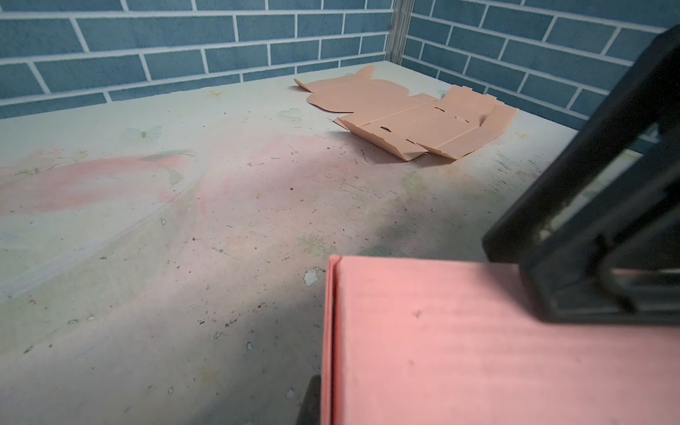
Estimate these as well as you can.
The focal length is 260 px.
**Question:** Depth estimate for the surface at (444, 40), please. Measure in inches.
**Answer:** 26.1

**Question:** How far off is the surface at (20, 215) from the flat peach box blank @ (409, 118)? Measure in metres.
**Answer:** 0.464

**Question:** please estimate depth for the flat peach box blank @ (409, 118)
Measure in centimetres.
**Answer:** 43.7

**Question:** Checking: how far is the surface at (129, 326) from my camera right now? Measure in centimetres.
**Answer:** 15.2

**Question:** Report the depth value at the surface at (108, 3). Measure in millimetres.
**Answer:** 358

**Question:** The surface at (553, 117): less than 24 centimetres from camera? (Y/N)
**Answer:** N

